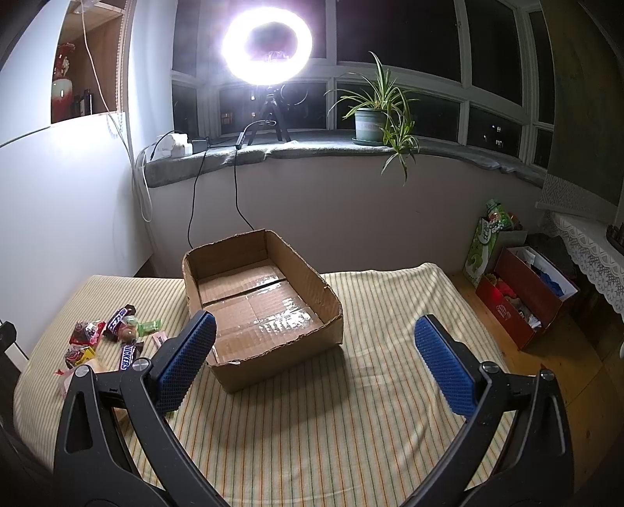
<question>Estimate how far from the lens point (304, 356) is.</question>
<answer>0.258 metres.</answer>
<question>Is point (235, 131) or is point (488, 160) the farther one from the camera?</question>
<answer>Point (235, 131).</answer>
<question>What's the distance to point (334, 344) from the camera position?</question>
<answer>0.280 metres.</answer>
<question>Who is nearer to the camera, point (337, 65) or point (115, 331)?</question>
<answer>Point (115, 331).</answer>
<question>Tell me the distance from the viewpoint to point (145, 327).</question>
<answer>0.298 metres.</answer>
